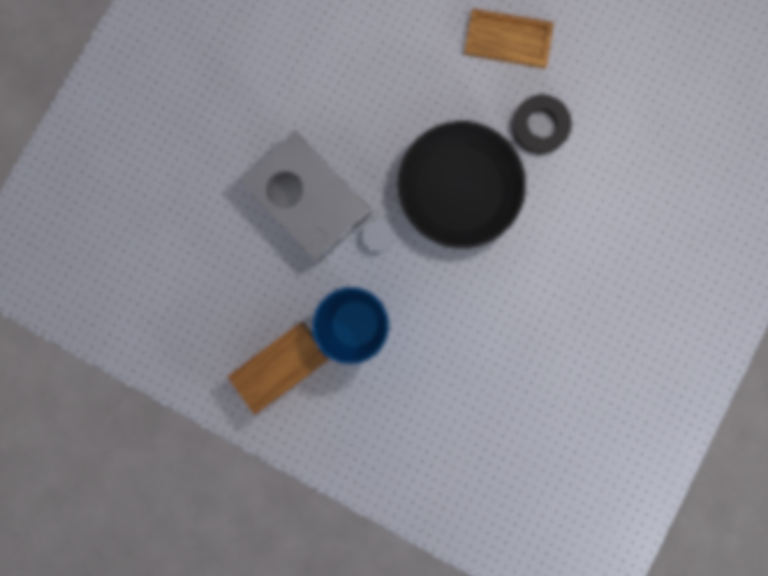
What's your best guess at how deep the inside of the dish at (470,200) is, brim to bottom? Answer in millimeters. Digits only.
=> 36
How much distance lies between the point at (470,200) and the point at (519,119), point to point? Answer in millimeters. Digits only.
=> 104
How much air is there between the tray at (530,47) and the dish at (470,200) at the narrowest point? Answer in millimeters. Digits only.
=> 85
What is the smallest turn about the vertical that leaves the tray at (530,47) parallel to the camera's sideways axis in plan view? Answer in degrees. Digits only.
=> 10
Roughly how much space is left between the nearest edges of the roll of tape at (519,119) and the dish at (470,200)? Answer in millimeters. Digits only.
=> 17
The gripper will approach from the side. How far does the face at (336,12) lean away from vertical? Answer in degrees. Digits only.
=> 90
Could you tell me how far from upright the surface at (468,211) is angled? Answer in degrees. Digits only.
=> 90
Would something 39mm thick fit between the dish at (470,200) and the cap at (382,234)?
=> no
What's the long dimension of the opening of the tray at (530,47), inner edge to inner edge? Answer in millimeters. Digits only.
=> 80
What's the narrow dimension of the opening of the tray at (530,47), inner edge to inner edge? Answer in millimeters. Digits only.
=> 38
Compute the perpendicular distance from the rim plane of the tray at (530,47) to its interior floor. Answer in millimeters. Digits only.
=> 8
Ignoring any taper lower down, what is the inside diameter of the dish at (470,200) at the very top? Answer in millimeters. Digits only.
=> 130
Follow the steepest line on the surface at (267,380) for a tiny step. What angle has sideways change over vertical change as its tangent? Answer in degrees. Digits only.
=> 90
